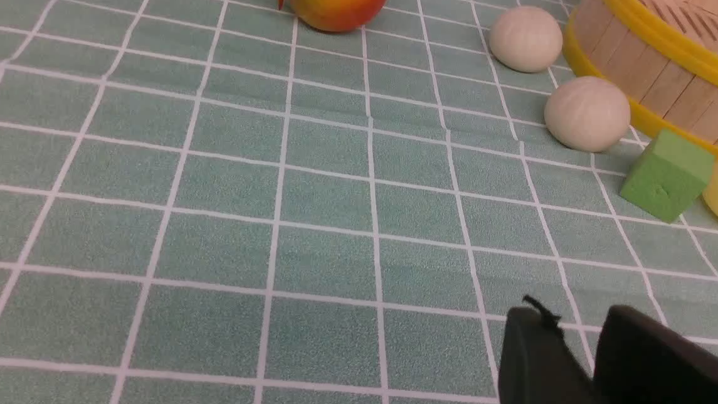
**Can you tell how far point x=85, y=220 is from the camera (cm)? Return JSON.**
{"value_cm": 23.6}

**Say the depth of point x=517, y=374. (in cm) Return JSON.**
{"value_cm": 10.1}

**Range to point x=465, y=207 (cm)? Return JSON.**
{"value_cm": 30.0}

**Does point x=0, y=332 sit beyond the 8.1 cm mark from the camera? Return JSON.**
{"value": true}

